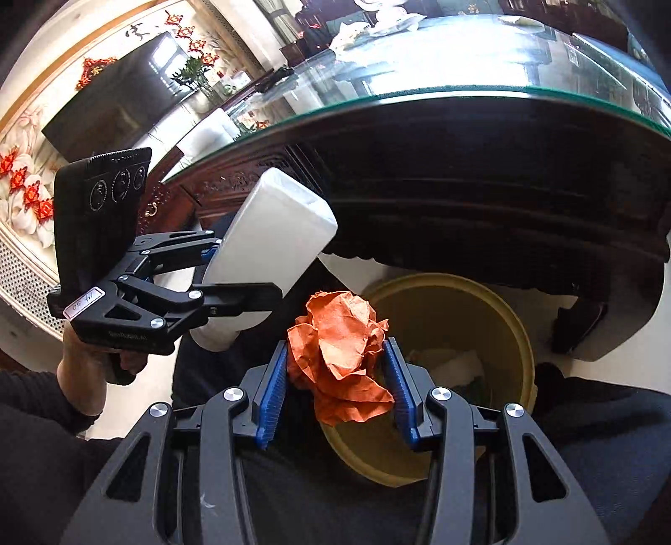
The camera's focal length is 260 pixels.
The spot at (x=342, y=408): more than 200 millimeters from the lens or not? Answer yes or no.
No
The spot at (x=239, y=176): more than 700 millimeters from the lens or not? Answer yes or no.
No
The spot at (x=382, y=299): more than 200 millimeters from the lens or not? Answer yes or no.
Yes
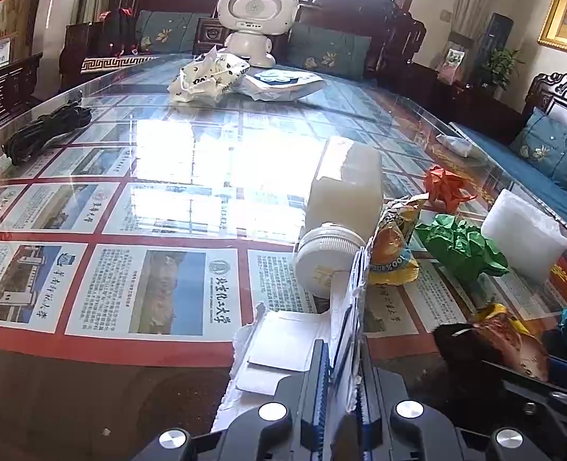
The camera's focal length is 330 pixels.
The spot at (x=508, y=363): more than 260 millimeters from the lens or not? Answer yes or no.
No
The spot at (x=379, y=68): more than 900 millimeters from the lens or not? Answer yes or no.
Yes
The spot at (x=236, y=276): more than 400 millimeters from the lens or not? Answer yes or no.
No
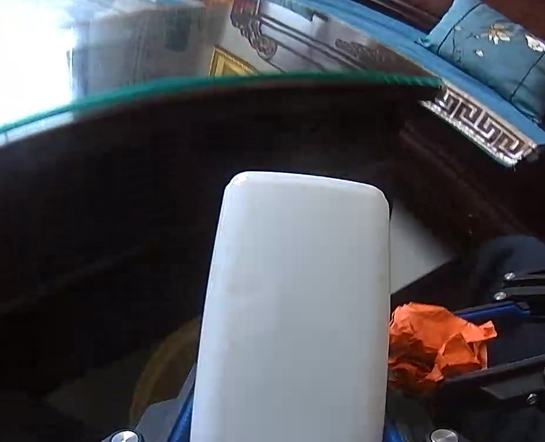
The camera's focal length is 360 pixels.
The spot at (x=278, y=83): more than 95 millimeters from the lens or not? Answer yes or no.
Yes
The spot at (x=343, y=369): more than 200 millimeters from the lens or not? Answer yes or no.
No
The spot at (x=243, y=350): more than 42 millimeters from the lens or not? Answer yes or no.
Yes
